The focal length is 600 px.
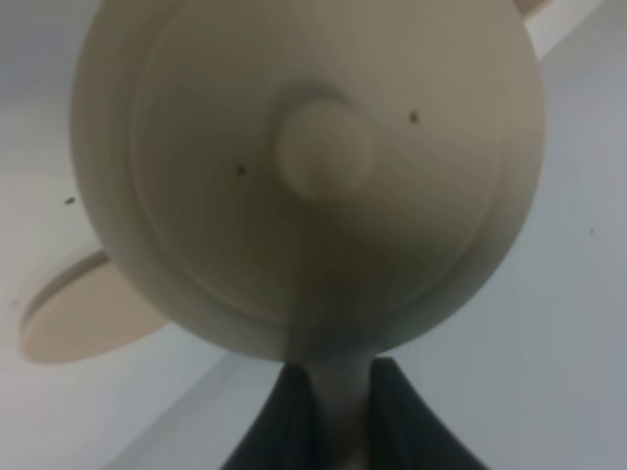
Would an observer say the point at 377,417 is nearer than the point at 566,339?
Yes

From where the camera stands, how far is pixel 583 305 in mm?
463

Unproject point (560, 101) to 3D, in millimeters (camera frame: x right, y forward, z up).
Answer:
(186, 457, 102)

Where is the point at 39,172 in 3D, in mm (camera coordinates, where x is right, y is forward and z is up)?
(-103, 225, 24)

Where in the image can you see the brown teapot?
[313, 166]

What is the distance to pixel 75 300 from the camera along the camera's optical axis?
12.52 inches

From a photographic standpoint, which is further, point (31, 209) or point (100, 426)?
point (100, 426)

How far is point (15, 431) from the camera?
43.4cm

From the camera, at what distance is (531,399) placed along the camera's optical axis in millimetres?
490

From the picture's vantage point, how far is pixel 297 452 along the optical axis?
8.5 centimetres

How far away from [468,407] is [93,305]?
32.8 cm

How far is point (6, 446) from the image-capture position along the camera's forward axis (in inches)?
17.74

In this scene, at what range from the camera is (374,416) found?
0.332ft

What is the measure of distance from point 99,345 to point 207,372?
0.265m

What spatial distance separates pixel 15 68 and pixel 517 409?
449 millimetres

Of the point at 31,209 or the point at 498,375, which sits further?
the point at 498,375

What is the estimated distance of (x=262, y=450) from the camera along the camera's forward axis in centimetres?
8.5

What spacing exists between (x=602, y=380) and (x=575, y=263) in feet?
0.307
